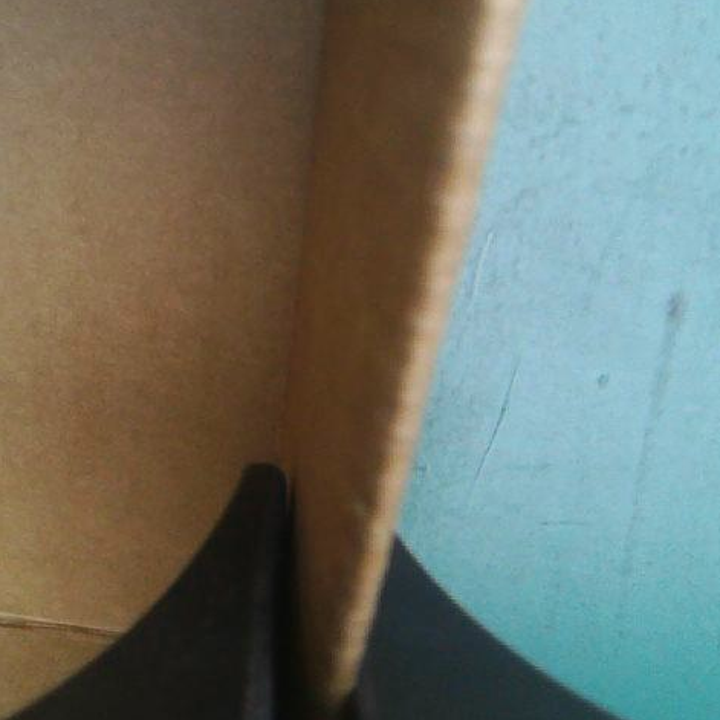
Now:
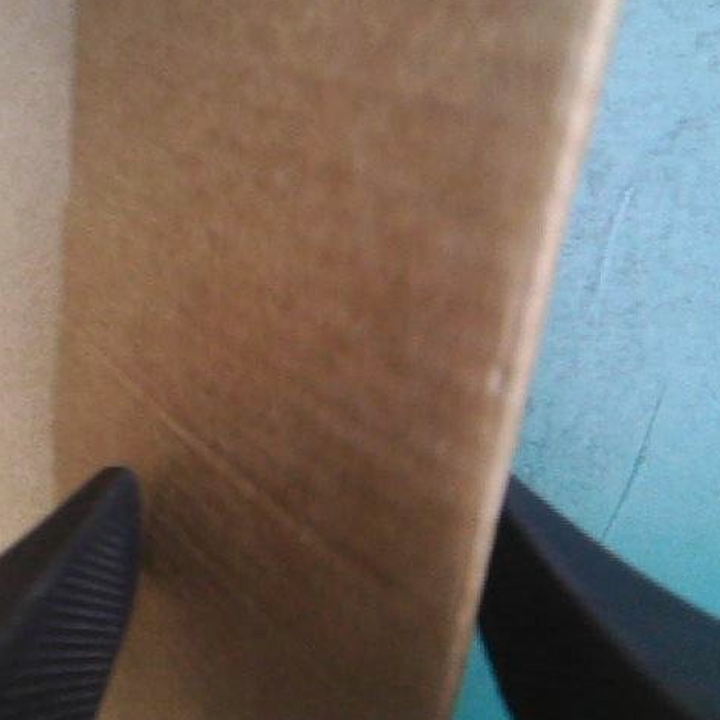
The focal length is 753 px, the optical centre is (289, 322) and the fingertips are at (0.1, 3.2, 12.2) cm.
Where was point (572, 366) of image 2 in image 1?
[458, 346]
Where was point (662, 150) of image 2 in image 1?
[510, 209]
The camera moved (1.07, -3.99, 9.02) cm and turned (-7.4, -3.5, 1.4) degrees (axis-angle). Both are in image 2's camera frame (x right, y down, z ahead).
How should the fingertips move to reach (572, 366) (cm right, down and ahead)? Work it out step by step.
Match in image 1: (458, 346)
Lens distortion: small
Without the rotation = (458, 346) rotated by (7.4, 3.5, -1.4) degrees = (507, 243)
Parallax in y = 243 - 366 = -123 px
Pixels from centre = 243 - 322 = -79 px
Depth = (focal length * move down - pixels from centre * move ahead) / parallax = (753 * (-3.99) - (-79) * 9.02) / (-123) = (-3004.47 - (-712.58)) / (-123) = -2291.89 / (-123) = 18.6 cm
Right of the camera = (x - centre x) * depth / focal length = (572 - 289) * 18.6 / 753 = 7.0 cm
Down from the camera = (y - centre y) * depth / focal length = (366 - 322) * 18.6 / 753 = 1.1 cm
Offset = (right, down, depth) - fingertips = (7.0, 1.1, 18.6) - (0.1, 3.2, 12.2) = (6.9, -2.1, 6.4) cm
Would closing now pinch that exact spot? no
